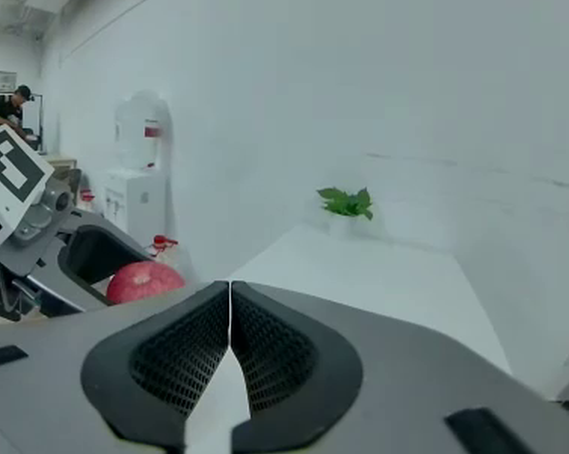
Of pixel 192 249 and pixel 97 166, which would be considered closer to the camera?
pixel 192 249

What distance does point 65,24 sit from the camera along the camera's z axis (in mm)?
1350

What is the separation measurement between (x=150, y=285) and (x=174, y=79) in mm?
1337

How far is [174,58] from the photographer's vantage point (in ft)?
3.203

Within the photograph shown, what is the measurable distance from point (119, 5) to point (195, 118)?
1.527 meters

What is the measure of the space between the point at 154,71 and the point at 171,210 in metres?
0.917

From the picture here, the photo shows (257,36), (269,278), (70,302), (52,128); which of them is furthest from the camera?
(52,128)

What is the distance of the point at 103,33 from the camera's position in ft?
3.739

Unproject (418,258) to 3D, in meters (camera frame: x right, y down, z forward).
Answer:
(0.448, 0.120, 0.754)

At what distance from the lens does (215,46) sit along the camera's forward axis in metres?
0.876

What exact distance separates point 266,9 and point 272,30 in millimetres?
127

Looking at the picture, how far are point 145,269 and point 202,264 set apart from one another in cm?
118.2

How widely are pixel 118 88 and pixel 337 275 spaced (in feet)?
6.232

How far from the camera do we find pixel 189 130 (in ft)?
3.538

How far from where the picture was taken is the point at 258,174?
3.297 ft

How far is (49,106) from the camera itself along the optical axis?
1857 mm

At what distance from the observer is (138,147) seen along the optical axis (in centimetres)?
104.9

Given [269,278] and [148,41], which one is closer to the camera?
[269,278]

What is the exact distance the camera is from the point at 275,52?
80.1 cm

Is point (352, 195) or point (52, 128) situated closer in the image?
point (352, 195)

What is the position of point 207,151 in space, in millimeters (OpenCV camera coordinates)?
(-393, -380, 1075)

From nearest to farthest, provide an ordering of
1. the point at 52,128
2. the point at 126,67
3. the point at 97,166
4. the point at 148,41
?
1. the point at 148,41
2. the point at 126,67
3. the point at 97,166
4. the point at 52,128

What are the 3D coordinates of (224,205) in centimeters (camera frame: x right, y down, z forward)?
(-30.3, -10.0, 112.4)
